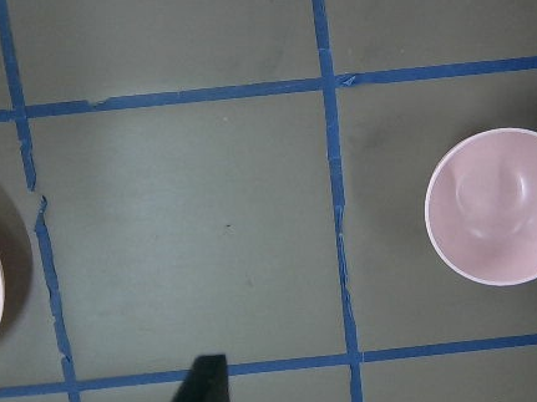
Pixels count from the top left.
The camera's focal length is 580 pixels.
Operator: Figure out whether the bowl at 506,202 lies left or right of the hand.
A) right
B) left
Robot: A
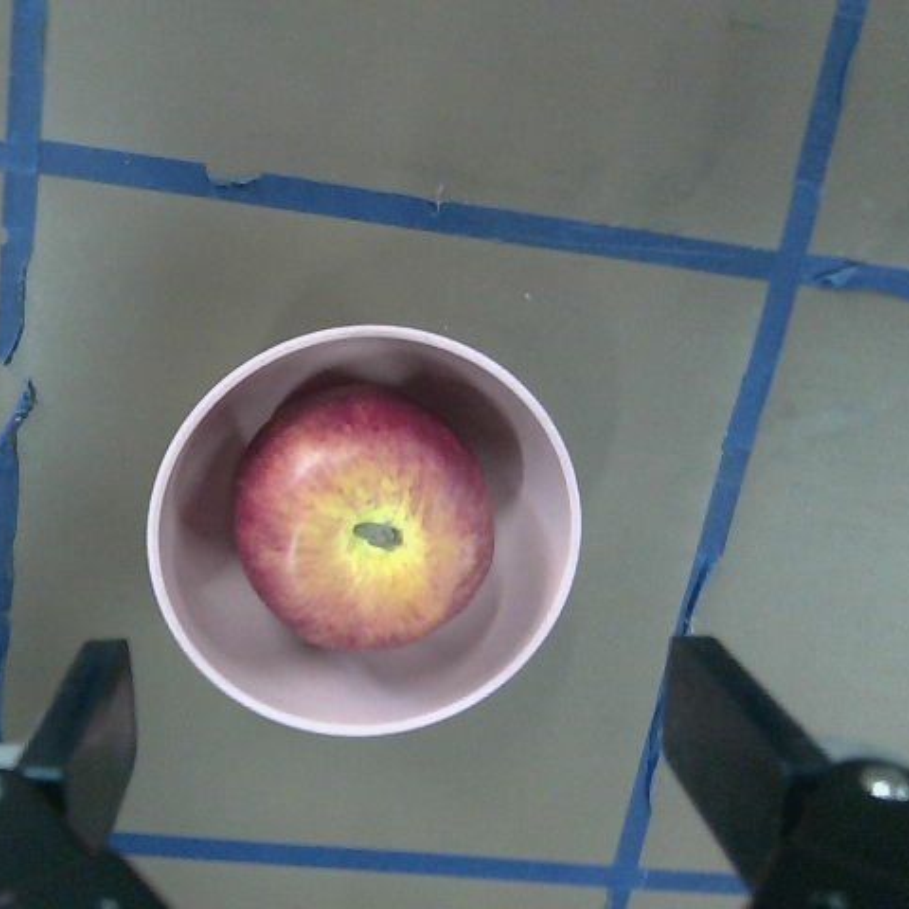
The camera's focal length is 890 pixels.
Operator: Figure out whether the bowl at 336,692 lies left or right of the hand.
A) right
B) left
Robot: B
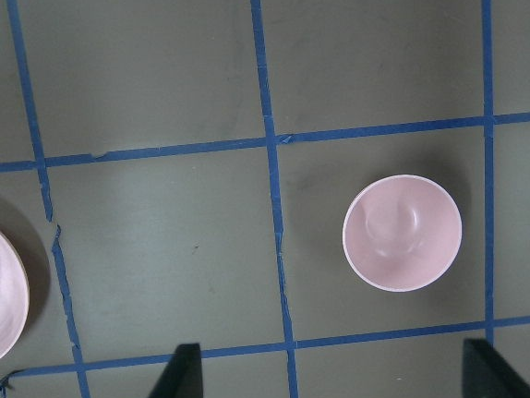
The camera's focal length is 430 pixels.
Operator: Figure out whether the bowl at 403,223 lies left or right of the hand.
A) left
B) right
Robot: B
